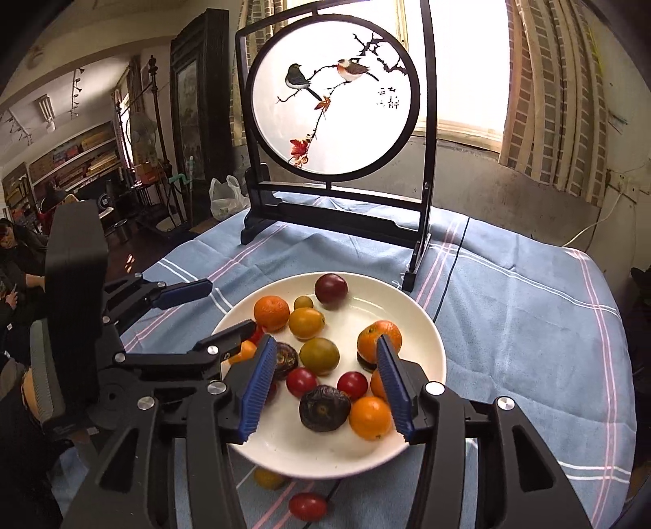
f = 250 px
Let me know the depth of the point at x=276, y=276. Reply in plain English.
Around 400 millimeters.
Is it the point at x=249, y=312 or the point at x=404, y=457 that's closer to the camera? Reply in plain English.
The point at x=404, y=457 is nearer the lens.
Which one is deeper in the image, the point at x=301, y=283 or the point at x=248, y=458? Reply in plain English.
The point at x=301, y=283, I'd say.
For this image, determine the depth of the point at x=382, y=274. Reply in plain English.
394 millimeters.
Along the viewing direction, how far away is the point at x=329, y=81? Reply in plain English.
Looks like 297 millimeters.
How far would I have to move to get from the point at x=248, y=458 to the point at x=301, y=283 in a straight line? Reply in plain English.
232 millimeters
